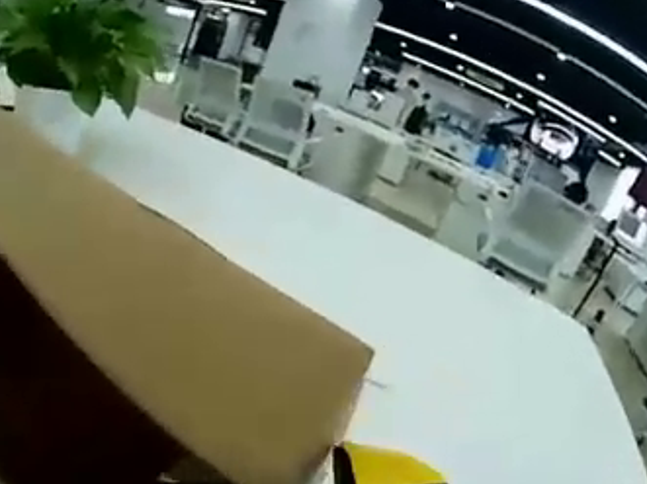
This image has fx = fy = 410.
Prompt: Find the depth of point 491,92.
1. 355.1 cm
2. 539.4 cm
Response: 2

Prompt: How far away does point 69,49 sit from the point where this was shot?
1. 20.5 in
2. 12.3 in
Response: 1

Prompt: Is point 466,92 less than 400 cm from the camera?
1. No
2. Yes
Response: 1

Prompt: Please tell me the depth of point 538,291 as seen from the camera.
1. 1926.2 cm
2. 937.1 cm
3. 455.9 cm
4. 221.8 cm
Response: 4

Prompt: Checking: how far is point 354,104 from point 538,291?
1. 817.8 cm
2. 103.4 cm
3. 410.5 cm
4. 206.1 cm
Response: 3

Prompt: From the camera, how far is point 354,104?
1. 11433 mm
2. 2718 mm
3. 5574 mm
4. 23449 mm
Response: 3

